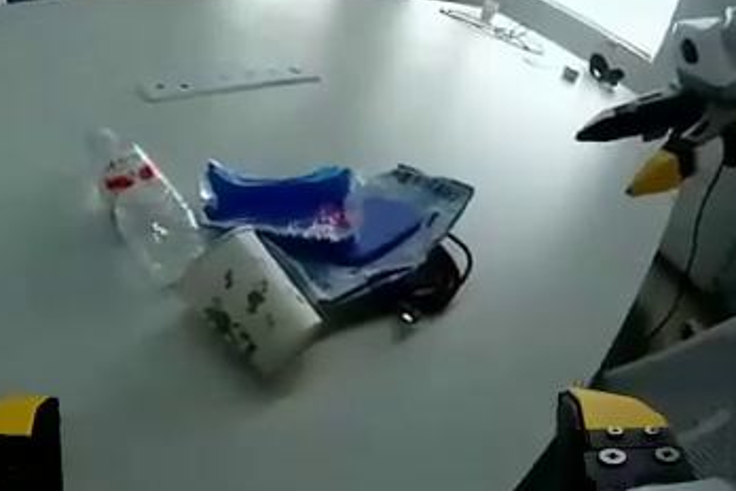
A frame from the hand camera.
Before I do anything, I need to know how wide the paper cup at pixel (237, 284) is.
5.9 cm, roughly.
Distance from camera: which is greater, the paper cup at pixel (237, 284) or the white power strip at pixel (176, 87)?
The white power strip, by depth.
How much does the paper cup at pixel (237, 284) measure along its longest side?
Roughly 8.7 cm.
